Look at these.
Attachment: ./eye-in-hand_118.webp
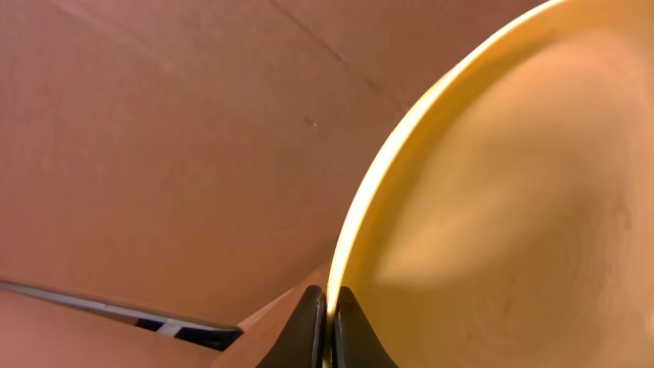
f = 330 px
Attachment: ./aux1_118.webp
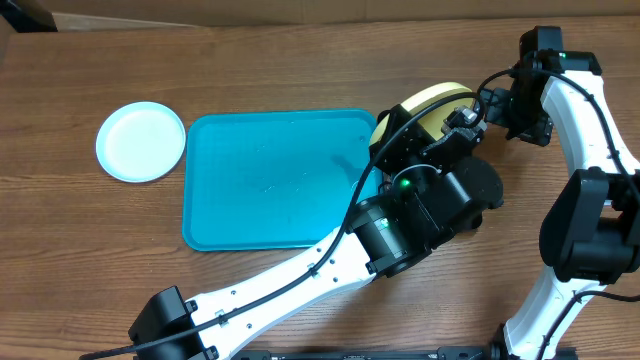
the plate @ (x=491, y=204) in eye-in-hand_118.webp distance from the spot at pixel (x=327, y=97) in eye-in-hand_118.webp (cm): 38.5
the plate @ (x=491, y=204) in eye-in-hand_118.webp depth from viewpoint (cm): 13.0
